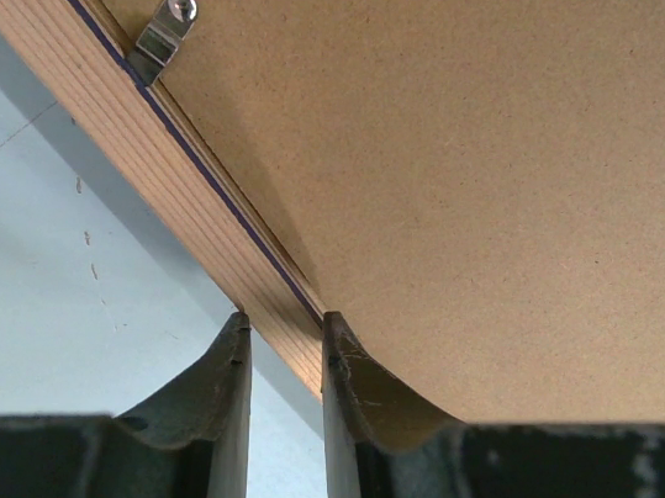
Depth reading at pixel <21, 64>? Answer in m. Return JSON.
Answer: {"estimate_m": 0.120}
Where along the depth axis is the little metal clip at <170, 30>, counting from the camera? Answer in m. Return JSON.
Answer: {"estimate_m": 0.116}
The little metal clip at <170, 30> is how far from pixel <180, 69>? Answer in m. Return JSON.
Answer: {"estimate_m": 0.009}
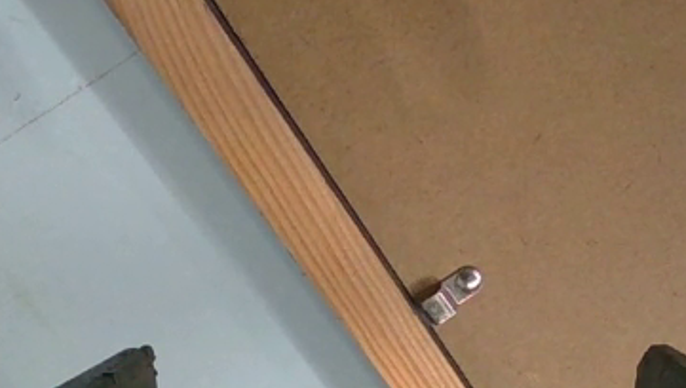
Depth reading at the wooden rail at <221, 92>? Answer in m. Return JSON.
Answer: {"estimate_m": 0.172}
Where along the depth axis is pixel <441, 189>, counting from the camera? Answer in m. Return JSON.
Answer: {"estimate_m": 0.186}
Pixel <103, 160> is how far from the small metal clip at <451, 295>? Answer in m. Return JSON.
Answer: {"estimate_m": 0.085}
